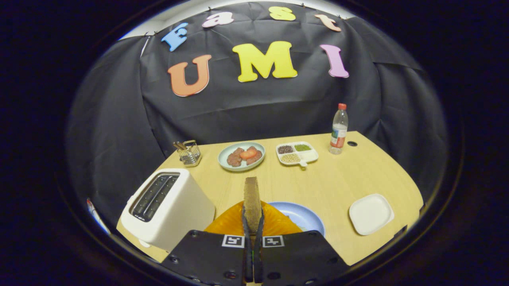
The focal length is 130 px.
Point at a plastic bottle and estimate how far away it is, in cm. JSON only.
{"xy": [340, 122], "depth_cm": 40.8}
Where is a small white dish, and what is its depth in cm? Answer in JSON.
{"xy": [244, 145], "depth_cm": 60.9}
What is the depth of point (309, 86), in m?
0.65
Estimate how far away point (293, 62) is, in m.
0.59
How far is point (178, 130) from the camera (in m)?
0.77
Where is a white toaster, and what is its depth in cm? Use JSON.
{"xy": [168, 209], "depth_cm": 13.1}
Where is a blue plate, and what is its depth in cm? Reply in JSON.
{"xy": [304, 217], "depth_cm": 23.4}
